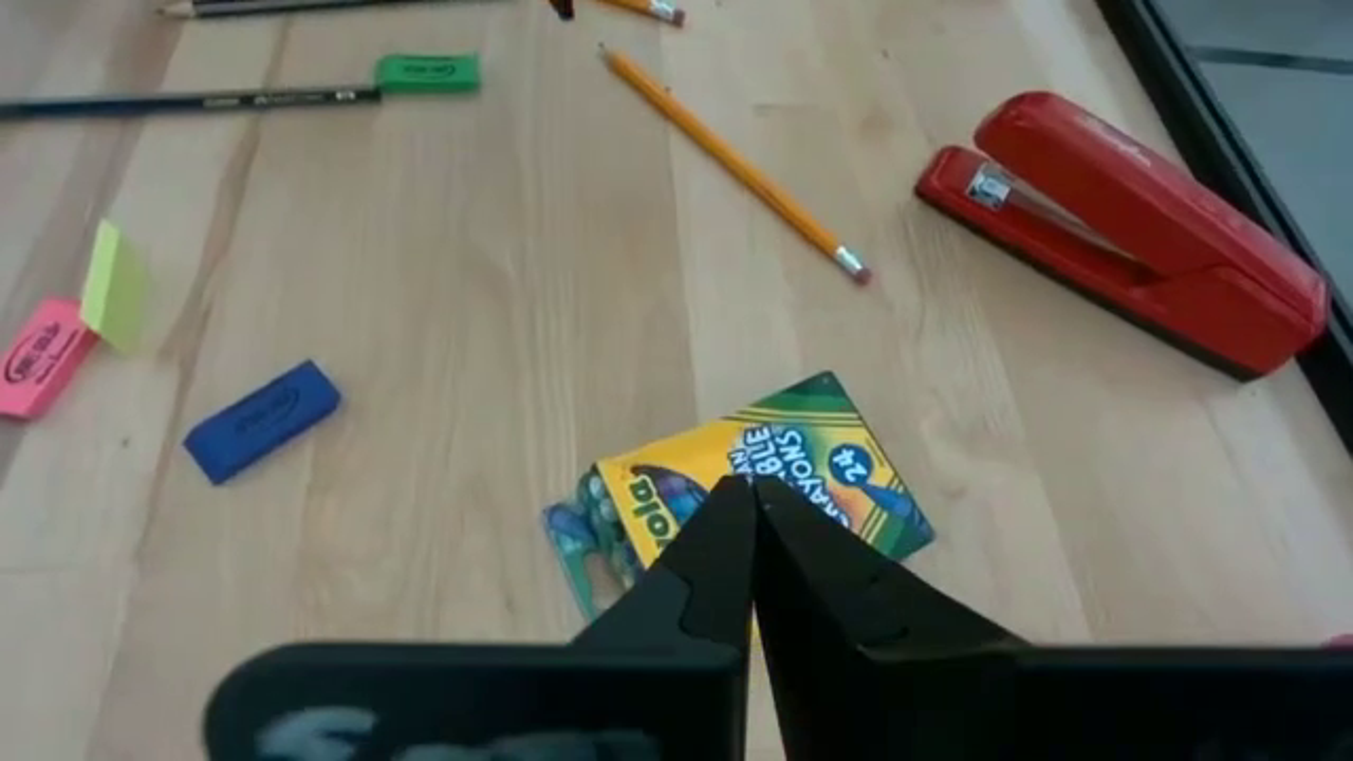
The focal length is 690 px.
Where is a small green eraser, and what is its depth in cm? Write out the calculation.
Pixel: (406, 72)
Endpoints: (377, 73), (478, 73)
Apparent size = 478 - 377 = 101 px
Physical size ≈ 4.8 cm
Distance = focal length * physical size / apparent size = 690 * 4.8 / 101 = 32.8 cm
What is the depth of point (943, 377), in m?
0.299
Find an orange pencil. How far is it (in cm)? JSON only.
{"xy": [757, 182], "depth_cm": 32.9}
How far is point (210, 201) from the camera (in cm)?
28.8
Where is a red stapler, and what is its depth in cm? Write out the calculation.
Pixel: (1079, 199)
Endpoints: (974, 138), (1312, 340)
Apparent size = sqrt((1312 - 974)^2 + (340 - 138)^2) = 394 px
Physical size ≈ 16.7 cm
Distance = focal length * physical size / apparent size = 690 * 16.7 / 394 = 29.2 cm
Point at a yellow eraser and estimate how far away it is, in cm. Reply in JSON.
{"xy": [119, 277], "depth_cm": 25.3}
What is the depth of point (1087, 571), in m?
0.265
